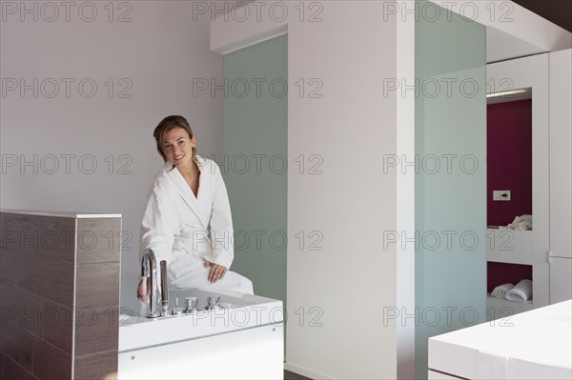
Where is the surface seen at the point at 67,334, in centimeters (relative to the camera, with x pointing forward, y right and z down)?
(158, -66, 43)

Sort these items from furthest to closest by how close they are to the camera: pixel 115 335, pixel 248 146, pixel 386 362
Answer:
pixel 248 146 → pixel 386 362 → pixel 115 335

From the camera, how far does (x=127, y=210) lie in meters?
3.82

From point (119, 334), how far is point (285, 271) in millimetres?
1883

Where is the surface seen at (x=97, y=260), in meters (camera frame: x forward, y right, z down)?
(1.60, -0.57, 0.21)

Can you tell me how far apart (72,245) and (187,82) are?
2807 millimetres

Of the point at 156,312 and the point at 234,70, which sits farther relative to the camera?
the point at 234,70

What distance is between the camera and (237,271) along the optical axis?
386 centimetres

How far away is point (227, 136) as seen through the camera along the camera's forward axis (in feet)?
13.2

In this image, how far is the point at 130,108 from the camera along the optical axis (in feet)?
12.5

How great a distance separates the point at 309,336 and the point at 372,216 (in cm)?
89

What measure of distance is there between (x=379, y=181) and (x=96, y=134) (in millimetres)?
2011

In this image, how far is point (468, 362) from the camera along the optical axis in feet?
4.09

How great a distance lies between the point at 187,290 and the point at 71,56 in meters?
2.05

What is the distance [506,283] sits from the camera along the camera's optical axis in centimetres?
436

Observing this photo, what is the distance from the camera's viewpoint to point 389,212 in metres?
2.78

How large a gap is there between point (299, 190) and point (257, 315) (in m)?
1.34

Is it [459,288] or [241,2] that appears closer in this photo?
[459,288]

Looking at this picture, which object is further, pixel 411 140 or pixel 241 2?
pixel 241 2

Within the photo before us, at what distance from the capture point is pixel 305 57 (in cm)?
330

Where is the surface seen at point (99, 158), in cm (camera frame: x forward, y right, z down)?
(367, -129, -22)

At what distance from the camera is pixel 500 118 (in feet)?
14.6

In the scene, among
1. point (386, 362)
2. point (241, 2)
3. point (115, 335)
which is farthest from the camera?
point (241, 2)
